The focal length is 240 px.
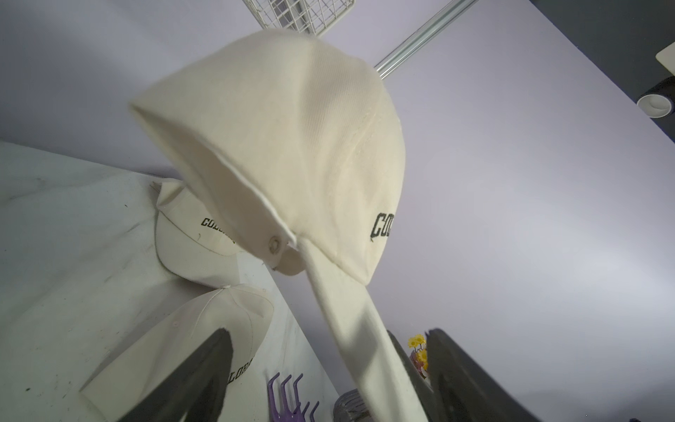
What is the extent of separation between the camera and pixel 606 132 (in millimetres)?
555

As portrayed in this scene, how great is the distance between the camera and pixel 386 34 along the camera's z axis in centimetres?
61.2

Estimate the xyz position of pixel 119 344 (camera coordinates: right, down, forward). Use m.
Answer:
(-0.232, 0.140, 0.257)

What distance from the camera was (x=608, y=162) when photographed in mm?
550

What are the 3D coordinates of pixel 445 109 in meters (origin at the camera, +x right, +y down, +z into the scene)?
(0.307, -0.249, 0.640)

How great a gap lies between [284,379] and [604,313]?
72.3 centimetres

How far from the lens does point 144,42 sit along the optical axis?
1.001 ft

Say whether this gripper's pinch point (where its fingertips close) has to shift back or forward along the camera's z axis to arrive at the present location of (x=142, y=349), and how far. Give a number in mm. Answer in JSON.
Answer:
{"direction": "forward", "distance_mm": 134}

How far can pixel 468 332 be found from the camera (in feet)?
1.946

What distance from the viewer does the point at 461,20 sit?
2.112 feet

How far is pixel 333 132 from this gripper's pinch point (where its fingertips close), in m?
0.084

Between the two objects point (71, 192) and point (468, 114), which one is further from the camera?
point (468, 114)

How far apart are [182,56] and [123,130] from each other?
153 mm

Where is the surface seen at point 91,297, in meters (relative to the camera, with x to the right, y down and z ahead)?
(-0.266, 0.093, 0.261)

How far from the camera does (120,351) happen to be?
0.253 m

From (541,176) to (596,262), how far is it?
0.217 m

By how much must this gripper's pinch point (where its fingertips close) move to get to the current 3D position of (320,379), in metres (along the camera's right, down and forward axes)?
(-0.026, 0.322, 0.453)

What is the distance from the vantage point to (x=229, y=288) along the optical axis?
0.337 metres

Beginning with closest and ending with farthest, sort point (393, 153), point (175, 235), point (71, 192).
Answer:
point (393, 153)
point (71, 192)
point (175, 235)

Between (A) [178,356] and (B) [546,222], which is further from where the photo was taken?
(B) [546,222]

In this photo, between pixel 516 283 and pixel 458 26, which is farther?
pixel 458 26

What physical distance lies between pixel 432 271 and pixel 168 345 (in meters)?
0.575

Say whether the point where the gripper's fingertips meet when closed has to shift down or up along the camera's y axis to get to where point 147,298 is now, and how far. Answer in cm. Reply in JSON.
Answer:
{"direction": "down", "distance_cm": 6.2}

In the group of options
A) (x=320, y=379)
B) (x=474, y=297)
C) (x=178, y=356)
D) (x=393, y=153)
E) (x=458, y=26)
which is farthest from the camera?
(x=458, y=26)

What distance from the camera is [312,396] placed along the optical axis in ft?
1.597

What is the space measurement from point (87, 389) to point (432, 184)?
2.234 ft

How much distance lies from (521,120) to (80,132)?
2.914 ft
